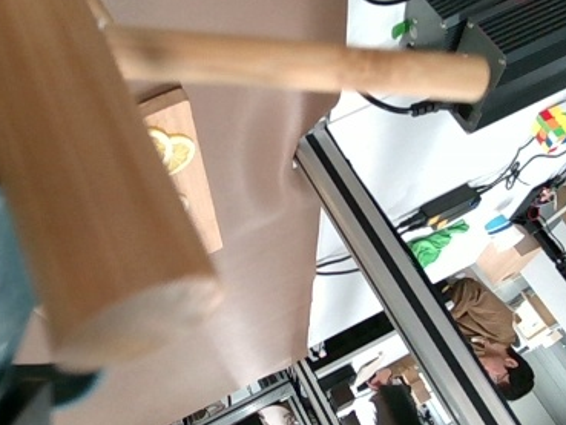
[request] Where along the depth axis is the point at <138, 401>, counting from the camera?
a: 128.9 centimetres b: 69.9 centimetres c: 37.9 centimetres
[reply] a
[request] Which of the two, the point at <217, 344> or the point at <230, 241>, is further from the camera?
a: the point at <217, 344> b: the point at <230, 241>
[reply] a
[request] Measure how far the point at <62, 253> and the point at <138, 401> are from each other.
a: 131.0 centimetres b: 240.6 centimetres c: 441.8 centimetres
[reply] a
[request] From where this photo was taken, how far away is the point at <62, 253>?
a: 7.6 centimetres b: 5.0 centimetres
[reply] a
